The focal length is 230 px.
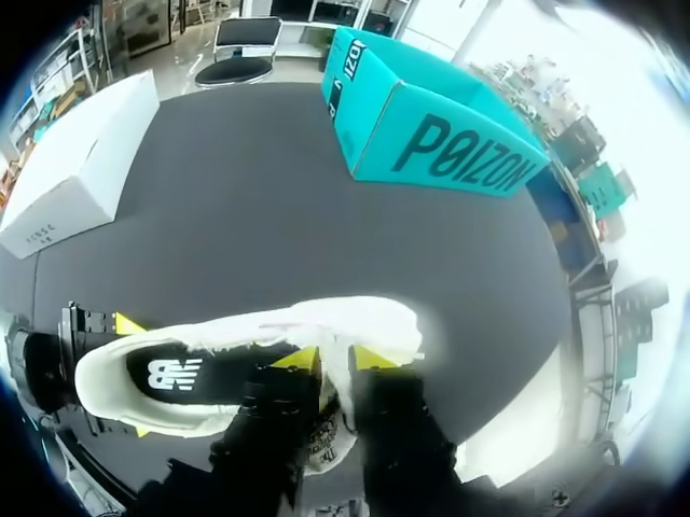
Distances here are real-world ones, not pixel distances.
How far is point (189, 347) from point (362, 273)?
0.628 ft

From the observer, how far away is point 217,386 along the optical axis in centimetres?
14.8

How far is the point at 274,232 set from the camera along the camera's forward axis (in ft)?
0.807

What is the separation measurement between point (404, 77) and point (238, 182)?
1.430 feet

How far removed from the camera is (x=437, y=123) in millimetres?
210

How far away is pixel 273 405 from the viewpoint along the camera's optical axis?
0.073 meters

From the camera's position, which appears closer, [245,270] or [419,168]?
[245,270]

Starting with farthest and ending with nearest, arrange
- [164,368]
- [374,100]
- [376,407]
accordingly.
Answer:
1. [374,100]
2. [164,368]
3. [376,407]

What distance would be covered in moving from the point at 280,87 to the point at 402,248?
15.86 inches

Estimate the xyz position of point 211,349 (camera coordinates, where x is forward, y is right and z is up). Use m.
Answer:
(0.154, -0.102, -0.071)

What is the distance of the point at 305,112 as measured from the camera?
33.8 centimetres

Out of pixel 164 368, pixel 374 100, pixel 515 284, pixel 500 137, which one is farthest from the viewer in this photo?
pixel 515 284

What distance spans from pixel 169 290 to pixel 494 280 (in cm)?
44.6

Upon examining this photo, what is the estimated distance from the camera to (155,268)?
0.195 m

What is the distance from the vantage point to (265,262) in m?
0.232

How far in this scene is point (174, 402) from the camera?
0.130 metres

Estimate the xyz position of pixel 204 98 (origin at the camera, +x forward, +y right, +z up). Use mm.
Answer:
(307, -267, 325)

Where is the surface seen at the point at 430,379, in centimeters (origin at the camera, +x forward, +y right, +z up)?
(22.6, 10.9, -13.9)

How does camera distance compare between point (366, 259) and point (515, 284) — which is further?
point (515, 284)

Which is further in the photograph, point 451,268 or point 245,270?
point 451,268

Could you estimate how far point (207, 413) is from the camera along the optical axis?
138 mm

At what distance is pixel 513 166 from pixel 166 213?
545 mm

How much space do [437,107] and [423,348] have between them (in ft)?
0.893
